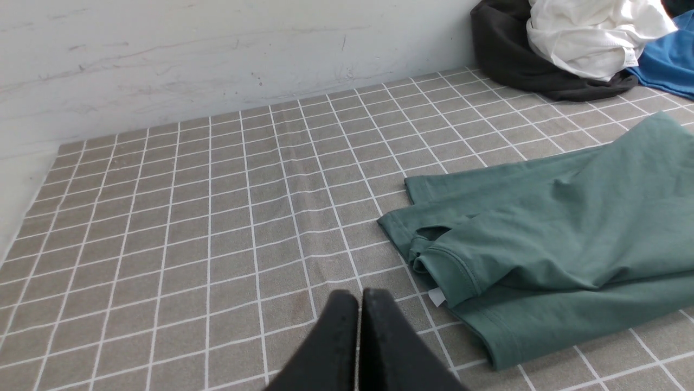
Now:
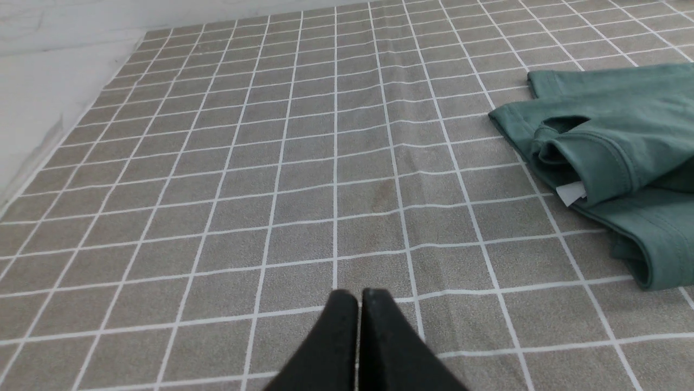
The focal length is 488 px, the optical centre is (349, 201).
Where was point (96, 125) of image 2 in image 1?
[25, 258]
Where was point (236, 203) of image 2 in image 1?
[174, 330]
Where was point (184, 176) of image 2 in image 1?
[121, 306]
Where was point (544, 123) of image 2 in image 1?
[417, 232]
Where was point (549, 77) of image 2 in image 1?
[420, 182]
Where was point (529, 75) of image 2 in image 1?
[405, 180]
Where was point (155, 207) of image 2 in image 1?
[100, 342]
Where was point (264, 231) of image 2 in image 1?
[203, 355]
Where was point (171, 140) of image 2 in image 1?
[103, 269]
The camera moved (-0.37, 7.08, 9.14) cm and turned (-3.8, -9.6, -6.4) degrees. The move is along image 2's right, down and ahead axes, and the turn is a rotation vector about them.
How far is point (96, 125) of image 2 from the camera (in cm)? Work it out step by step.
Match in image 1: (25, 258)
Lens distortion: small
Without the rotation = (25, 258) rotated by (3.8, 9.6, 6.4) degrees = (130, 193)
Parallax in y = 193 - 125 = 68 px
Pixels from centre = 193 - 201 = -8 px
Depth = (focal length × move down - pixels from centre × move ahead) / parallax = (488 × 7.08 - (-8) × 9.14) / 68 = (3455.04 - (-73.12)) / 68 = 3528.16 / 68 = 51.9 cm
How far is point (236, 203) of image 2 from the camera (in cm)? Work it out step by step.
Match in image 1: (174, 330)
Lens distortion: small
Without the rotation = (174, 330) rotated by (3.8, 9.6, 6.4) degrees = (253, 276)
Parallax in y = 276 - 203 = 73 px
Pixels from centre = 276 - 201 = 75 px
Depth = (focal length × move down - pixels from centre × move ahead) / parallax = (488 × 7.08 - 75 × 9.14) / 73 = (3455.04 - 685.5) / 73 = 2769.54 / 73 = 37.9 cm
